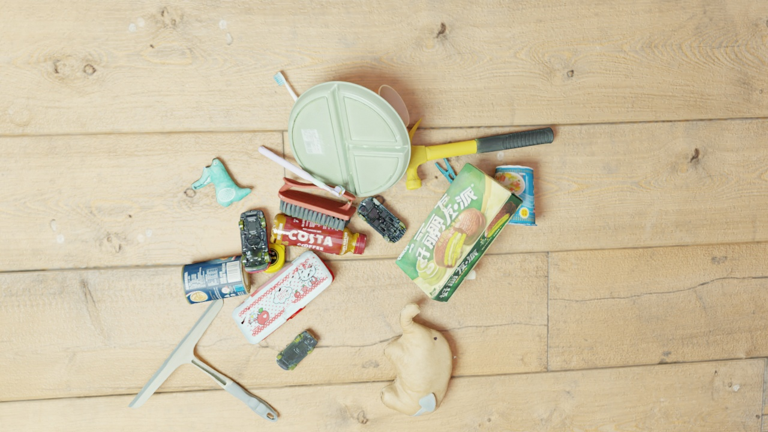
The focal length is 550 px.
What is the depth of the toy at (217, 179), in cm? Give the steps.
Edges: (204, 167), (239, 200)
Real span ≈ 9.0 cm
Span in pixels = √((239 − 204)² + (200 − 167)²) = 48 px
Depth = focal length × real span / span in pixels = 550 × 9.0 / 48 = 103.1 cm
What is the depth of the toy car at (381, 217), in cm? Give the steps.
Edges: (361, 201), (401, 238)
Real span ≈ 10.4 cm
Span in pixels = √((401 − 361)² + (238 − 201)²) = 54 px
Depth = focal length × real span / span in pixels = 550 × 10.4 / 54 = 105.9 cm
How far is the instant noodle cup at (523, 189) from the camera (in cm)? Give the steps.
Edges: (513, 165), (516, 224)
Real span ≈ 11.2 cm
Span in pixels = √((516 − 513)² + (224 − 165)²) = 59 px
Depth = focal length × real span / span in pixels = 550 × 11.2 / 59 = 104.4 cm
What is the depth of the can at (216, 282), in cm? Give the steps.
Edges: (183, 286), (248, 274)
Real span ≈ 12.4 cm
Span in pixels = √((248 − 183)² + (286 − 274)²) = 66 px
Depth = focal length × real span / span in pixels = 550 × 12.4 / 66 = 103.3 cm
